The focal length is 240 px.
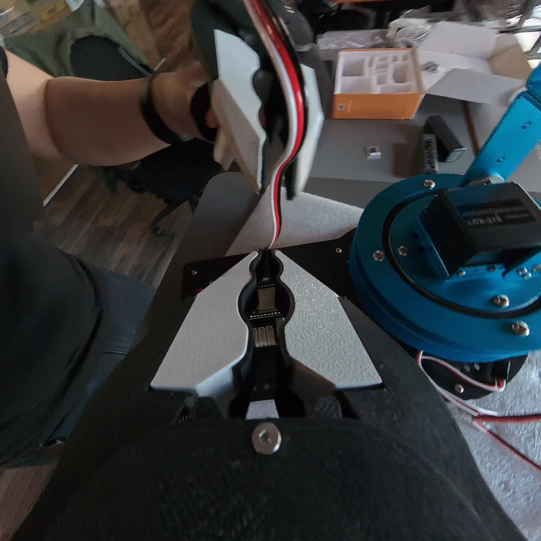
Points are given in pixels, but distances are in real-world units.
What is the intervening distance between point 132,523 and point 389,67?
50.46 inches

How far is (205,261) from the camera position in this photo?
238 millimetres

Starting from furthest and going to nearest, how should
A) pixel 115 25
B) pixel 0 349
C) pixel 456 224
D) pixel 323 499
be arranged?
pixel 115 25 > pixel 0 349 > pixel 456 224 > pixel 323 499

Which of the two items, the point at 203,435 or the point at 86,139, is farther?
the point at 86,139

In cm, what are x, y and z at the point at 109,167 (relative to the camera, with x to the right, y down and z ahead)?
(-91.7, -59.0, 136.3)

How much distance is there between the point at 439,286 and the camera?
5.08 inches

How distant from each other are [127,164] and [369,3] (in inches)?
67.29

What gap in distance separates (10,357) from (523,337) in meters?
0.416

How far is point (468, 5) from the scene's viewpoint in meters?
2.853

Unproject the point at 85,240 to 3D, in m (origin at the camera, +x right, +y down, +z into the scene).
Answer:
(-1.327, -0.214, 1.713)

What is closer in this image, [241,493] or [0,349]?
[241,493]

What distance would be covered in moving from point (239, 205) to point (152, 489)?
269 millimetres

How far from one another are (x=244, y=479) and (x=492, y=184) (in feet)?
0.556

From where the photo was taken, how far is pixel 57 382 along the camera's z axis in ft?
0.941

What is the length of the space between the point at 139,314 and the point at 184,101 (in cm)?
32.8

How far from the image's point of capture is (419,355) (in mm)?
166

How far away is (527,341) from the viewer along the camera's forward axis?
112 mm

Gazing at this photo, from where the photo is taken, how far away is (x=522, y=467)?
14.7cm

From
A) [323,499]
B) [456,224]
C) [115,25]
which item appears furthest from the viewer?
[115,25]

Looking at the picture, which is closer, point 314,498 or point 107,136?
point 314,498

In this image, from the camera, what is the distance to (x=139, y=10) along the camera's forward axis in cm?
257.4

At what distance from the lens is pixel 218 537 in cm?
3.8

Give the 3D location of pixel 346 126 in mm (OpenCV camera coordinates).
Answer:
(282, -535, 890)
